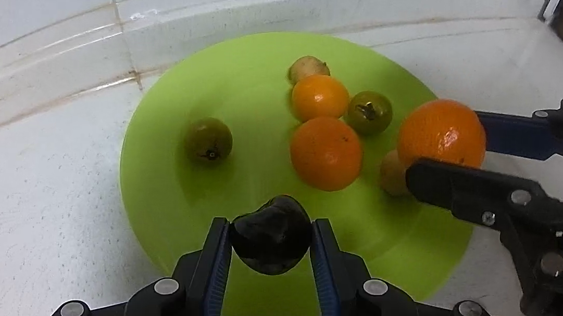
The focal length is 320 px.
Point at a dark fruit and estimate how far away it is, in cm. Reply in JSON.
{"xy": [209, 139], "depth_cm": 17.3}
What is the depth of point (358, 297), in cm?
7.5
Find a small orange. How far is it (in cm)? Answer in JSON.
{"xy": [443, 130], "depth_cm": 11.6}
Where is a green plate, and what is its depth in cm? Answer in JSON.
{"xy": [411, 245], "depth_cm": 15.7}
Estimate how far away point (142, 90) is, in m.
0.234
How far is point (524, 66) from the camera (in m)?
0.311
